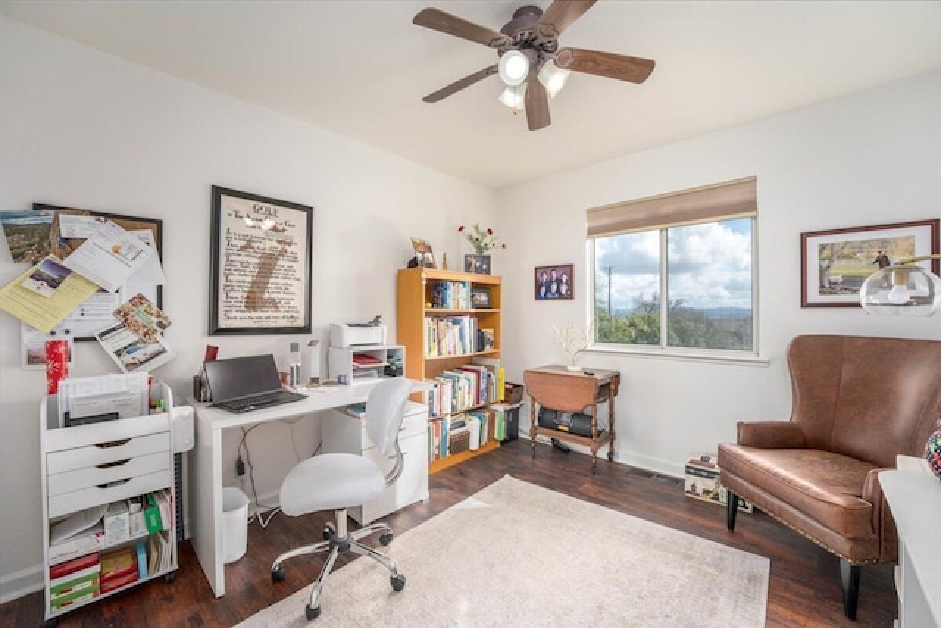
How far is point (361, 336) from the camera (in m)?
2.705
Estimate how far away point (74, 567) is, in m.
1.581
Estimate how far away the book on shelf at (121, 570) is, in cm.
169.6
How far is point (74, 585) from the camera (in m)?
1.573
